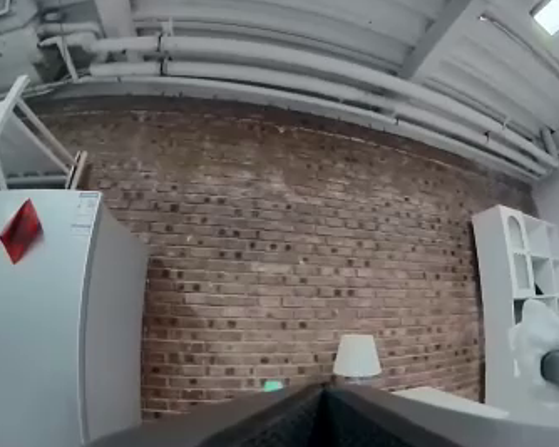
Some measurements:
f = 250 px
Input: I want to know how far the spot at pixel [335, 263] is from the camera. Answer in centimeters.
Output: 135.9
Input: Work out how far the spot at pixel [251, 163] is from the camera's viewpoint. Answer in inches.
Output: 58.6
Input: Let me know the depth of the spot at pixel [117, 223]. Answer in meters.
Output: 0.832
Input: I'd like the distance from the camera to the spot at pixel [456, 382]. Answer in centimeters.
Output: 119.8
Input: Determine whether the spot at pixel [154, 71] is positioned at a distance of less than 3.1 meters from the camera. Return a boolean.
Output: true
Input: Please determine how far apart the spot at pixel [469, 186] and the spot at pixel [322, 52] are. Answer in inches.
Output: 61.8
